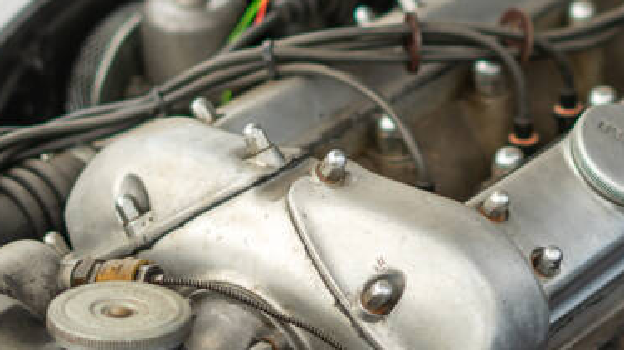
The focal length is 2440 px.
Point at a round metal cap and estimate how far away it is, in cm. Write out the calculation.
Location: (120, 320)
Endpoints: (45, 320), (193, 320)
Span in pixels = 193 - 45 = 148 px
Actual span ≈ 7.0 cm
Distance from the camera = focal length × actual span / span in pixels = 2440 × 7.0 / 148 = 115.4 cm
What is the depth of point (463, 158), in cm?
148.5
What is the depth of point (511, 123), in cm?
149.5
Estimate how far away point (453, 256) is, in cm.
124.2
